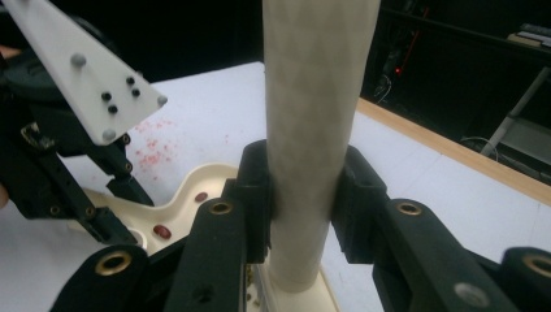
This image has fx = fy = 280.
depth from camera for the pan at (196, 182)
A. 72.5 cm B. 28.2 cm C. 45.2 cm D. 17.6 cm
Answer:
B.
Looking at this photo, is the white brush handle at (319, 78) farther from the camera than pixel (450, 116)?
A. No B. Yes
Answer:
A.
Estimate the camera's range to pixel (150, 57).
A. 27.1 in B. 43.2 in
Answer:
B.
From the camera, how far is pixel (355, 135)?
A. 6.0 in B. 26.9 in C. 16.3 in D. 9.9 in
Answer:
C.
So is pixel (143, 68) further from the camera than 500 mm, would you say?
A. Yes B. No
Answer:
A.
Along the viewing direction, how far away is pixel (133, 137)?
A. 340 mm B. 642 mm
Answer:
A.
